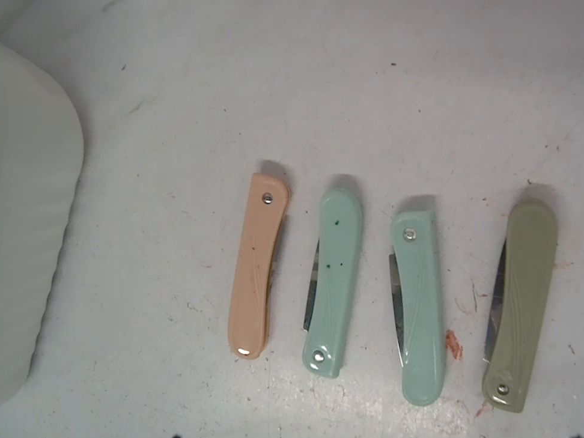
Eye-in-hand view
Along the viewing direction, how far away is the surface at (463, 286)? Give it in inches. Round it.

Maybe 8in.

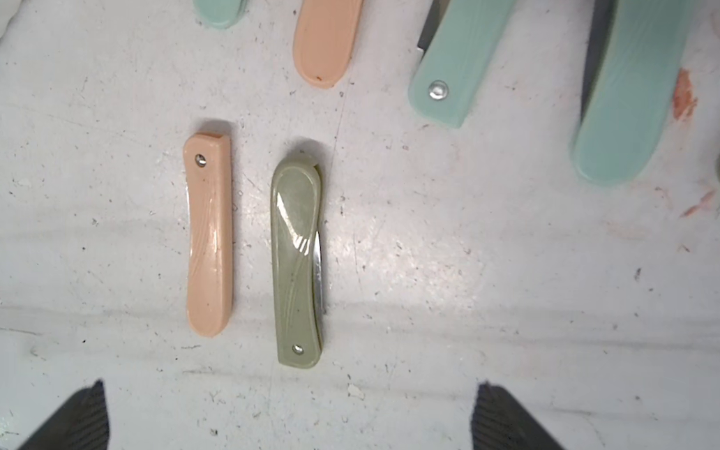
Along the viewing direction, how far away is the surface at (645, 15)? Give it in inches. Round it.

Maybe 6in.

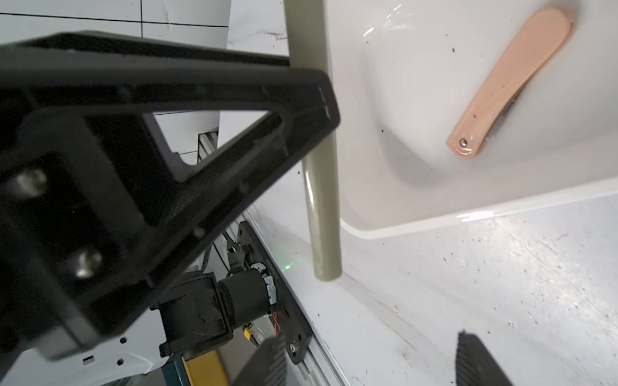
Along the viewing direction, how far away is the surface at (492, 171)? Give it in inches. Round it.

Maybe 9in.

